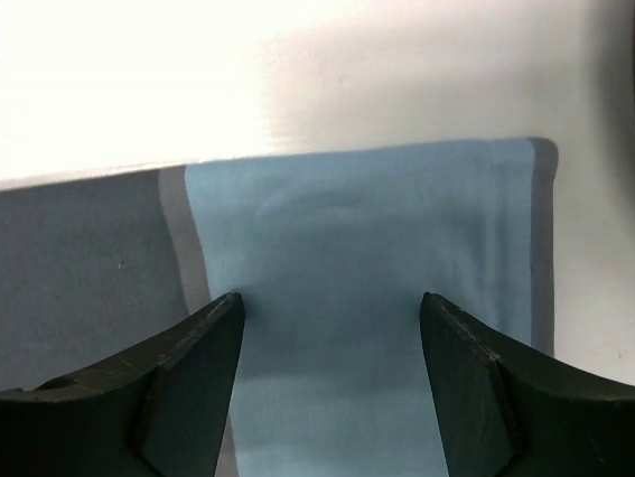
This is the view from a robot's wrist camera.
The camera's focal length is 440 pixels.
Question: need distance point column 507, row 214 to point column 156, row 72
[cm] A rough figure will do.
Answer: 12

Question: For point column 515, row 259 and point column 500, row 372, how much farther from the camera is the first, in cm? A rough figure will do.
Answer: 7

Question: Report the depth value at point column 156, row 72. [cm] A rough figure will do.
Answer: 14

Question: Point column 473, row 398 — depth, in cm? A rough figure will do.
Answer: 9

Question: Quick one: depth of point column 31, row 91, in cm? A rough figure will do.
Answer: 14

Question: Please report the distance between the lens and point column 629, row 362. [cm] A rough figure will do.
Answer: 15

